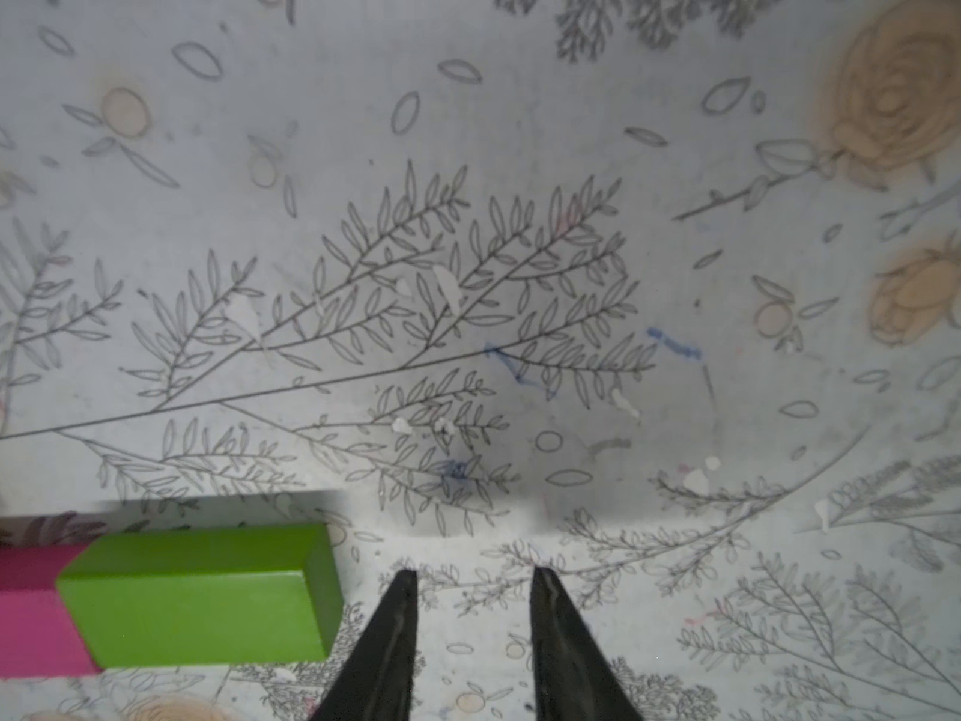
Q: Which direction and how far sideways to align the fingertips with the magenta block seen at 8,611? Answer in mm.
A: left 115 mm
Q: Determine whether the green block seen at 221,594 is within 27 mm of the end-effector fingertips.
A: no
